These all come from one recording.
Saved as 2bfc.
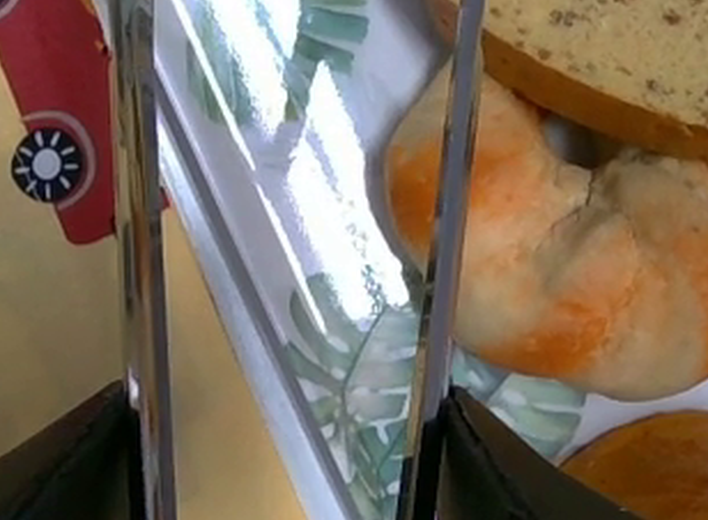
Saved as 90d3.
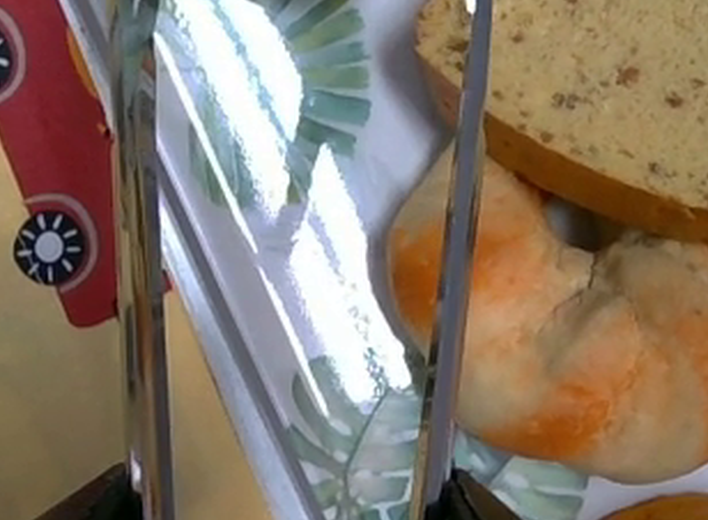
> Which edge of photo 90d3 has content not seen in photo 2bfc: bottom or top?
top
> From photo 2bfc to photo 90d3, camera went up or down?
up
